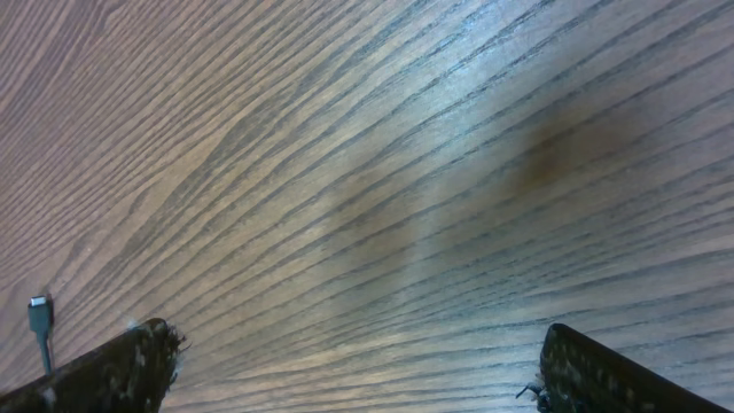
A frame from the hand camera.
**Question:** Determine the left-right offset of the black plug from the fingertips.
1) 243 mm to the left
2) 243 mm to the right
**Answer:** 1

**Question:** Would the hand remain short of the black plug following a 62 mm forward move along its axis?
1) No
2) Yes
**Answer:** 2

